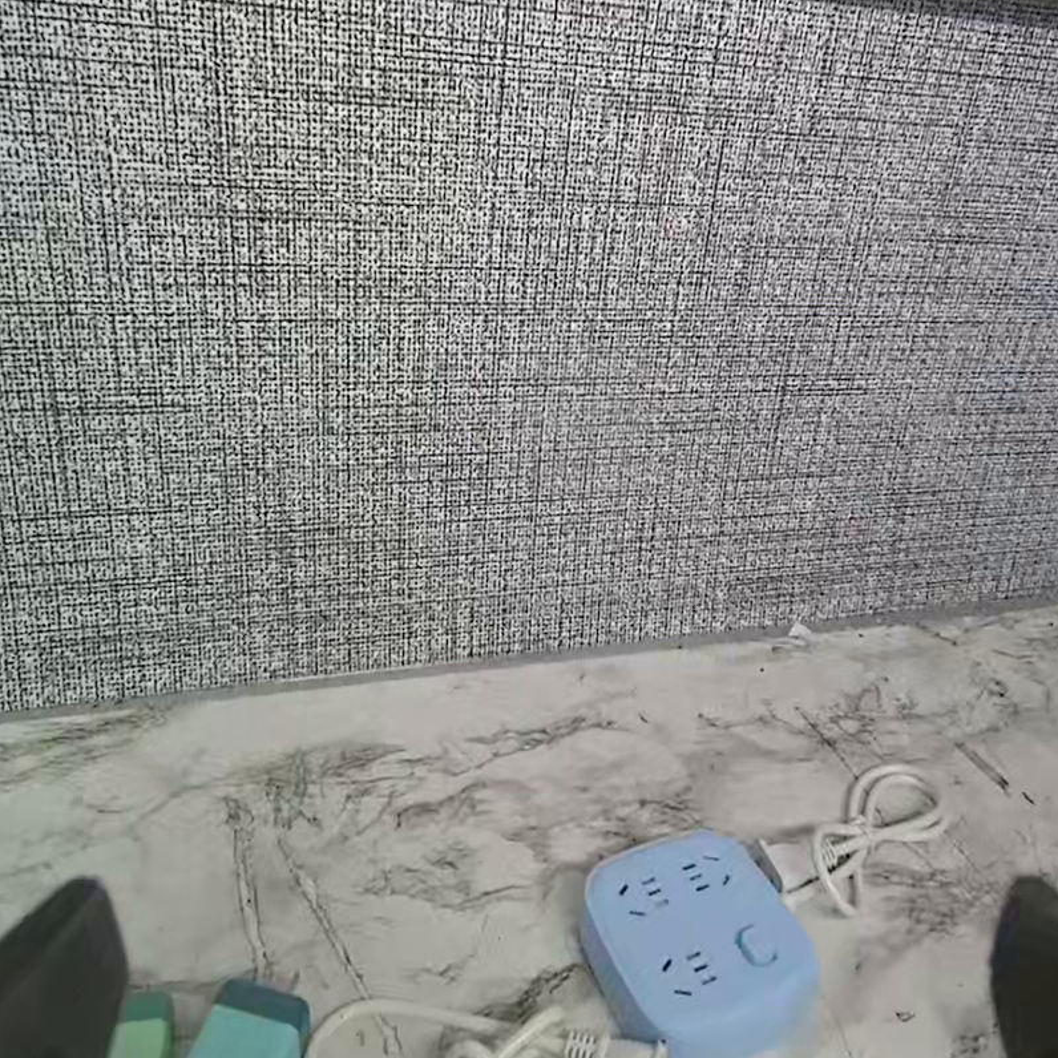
Input: Grasp planning: width of the blue power strip, in m?
Output: 0.099 m.
